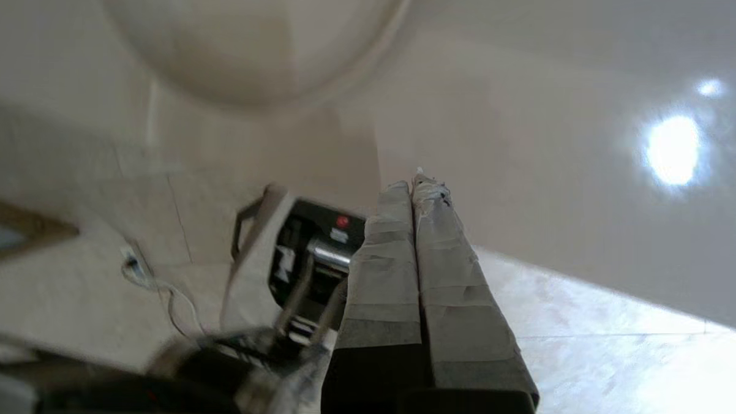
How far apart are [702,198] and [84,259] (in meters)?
2.012

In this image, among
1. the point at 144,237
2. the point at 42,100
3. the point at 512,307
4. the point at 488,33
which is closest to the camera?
the point at 488,33

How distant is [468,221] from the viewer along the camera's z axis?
0.241 m

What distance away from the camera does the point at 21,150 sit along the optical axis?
5.095 feet

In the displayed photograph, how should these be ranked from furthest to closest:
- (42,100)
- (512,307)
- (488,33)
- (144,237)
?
(144,237) → (512,307) → (42,100) → (488,33)

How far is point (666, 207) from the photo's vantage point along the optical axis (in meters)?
0.214

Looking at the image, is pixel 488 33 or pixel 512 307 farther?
pixel 512 307

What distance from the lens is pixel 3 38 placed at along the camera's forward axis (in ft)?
0.918

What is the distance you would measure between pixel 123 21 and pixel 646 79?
12.24 inches

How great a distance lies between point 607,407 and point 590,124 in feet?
4.613

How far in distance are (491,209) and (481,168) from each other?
0.087 ft

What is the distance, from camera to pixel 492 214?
9.30 inches

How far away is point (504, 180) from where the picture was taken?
0.230 m

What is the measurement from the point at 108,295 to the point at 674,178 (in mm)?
2001

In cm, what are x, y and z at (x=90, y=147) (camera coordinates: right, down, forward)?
(-101.0, -21.8, 145.4)

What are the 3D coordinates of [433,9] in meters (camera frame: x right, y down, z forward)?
(0.036, -0.108, 0.214)

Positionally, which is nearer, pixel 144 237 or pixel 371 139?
pixel 371 139

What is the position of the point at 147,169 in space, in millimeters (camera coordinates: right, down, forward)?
(-785, -135, 1421)

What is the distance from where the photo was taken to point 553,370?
124.4 centimetres

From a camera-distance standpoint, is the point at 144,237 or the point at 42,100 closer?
the point at 42,100

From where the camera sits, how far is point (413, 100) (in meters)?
0.229

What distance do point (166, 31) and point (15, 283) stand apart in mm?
2223

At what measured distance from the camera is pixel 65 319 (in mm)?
1826
